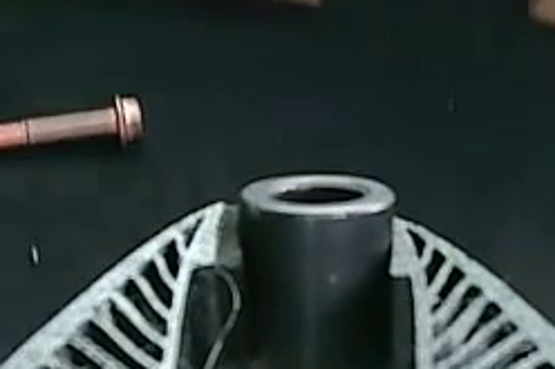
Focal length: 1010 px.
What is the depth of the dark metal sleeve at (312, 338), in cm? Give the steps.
Actual size ~ 1.8 cm
Edge pixels: (249, 337), (390, 340)
Size in the image = sqrt((390 - 249)**2 + (340 - 337)**2) = 141 px
Distance from the camera = focal length * actual size / size in the image = 1010 * 1.8 / 141 = 12.9 cm
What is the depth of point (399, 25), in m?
0.502
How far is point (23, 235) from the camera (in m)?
0.402
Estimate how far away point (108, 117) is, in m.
0.428
